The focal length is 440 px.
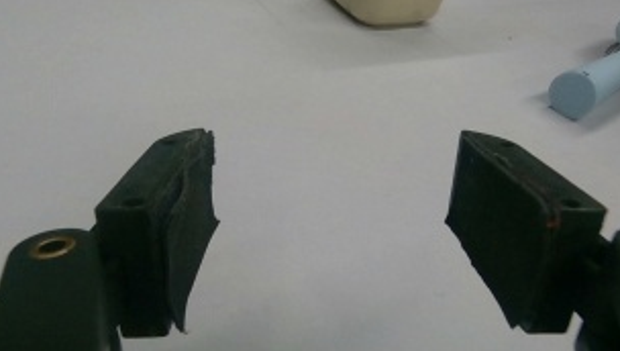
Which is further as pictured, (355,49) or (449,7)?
(449,7)

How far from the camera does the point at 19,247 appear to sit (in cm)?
7.3

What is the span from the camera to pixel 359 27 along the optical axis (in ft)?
1.143

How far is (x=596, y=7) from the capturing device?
506mm

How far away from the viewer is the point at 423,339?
0.154m

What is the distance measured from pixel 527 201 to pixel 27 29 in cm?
29.2

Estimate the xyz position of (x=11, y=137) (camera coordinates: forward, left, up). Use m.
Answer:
(0.195, 0.132, 0.017)

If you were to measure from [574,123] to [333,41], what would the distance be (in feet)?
0.563

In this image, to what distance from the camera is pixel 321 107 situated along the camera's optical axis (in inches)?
10.02

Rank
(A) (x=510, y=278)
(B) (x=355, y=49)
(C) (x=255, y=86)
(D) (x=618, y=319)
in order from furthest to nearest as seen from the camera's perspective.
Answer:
1. (B) (x=355, y=49)
2. (C) (x=255, y=86)
3. (A) (x=510, y=278)
4. (D) (x=618, y=319)

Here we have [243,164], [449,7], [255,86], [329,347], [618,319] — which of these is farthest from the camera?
[449,7]

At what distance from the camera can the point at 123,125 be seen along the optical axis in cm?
21.4

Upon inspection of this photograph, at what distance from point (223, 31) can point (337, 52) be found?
0.079 metres

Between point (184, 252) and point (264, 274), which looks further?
point (264, 274)

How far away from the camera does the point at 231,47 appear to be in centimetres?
29.0

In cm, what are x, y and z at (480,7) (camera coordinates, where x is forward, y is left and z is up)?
(43.1, -16.4, 16.2)

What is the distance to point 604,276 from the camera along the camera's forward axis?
73 millimetres

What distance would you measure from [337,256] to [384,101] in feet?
0.418

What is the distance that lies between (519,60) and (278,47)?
0.194 metres

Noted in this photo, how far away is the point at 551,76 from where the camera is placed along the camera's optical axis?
0.342m

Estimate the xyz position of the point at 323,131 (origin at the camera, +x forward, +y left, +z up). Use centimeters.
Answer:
(23.8, -0.7, 2.3)

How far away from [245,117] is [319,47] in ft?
0.339

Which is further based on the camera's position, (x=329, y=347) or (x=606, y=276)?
(x=329, y=347)
